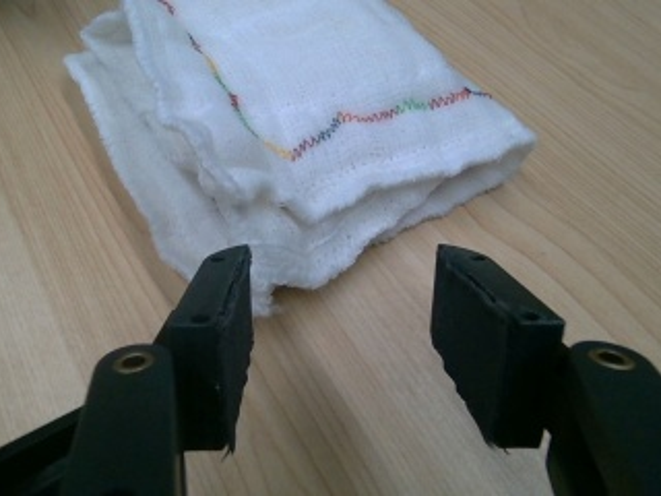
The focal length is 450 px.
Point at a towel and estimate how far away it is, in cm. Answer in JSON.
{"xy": [300, 135], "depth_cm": 15.3}
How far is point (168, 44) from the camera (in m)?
0.158
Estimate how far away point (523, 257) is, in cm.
16.6
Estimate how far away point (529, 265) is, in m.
0.165
